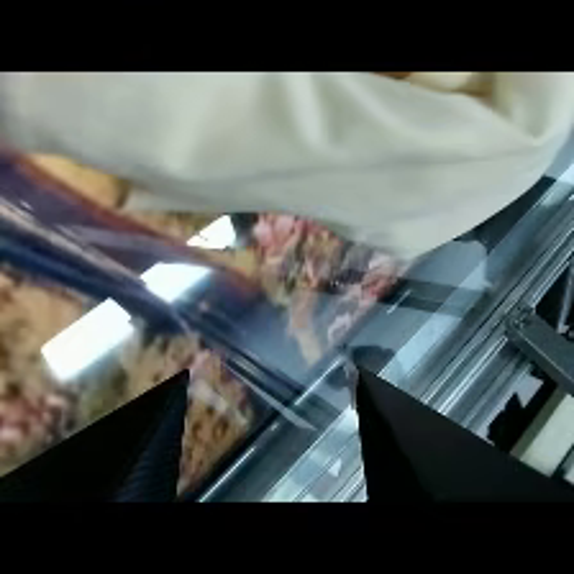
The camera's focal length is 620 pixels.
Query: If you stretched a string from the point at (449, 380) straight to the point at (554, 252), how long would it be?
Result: 183 millimeters
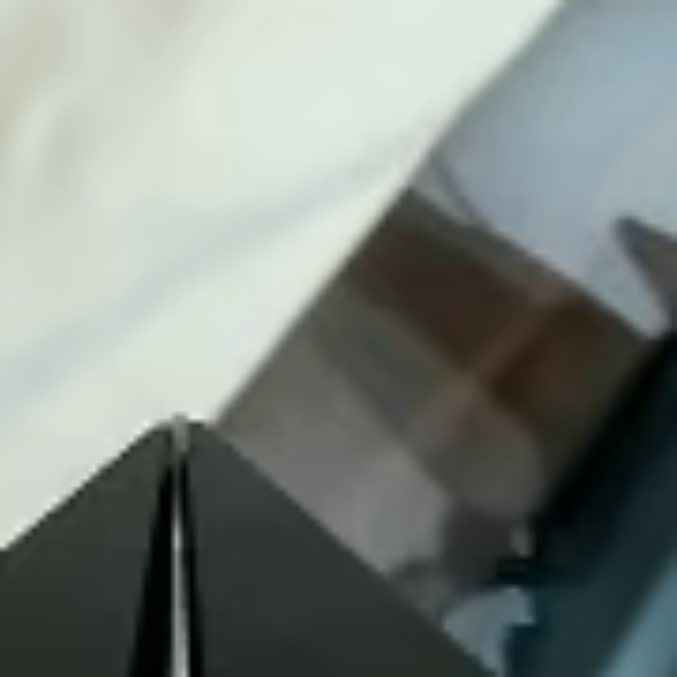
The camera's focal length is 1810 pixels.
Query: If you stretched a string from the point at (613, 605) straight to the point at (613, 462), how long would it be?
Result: 39 millimeters
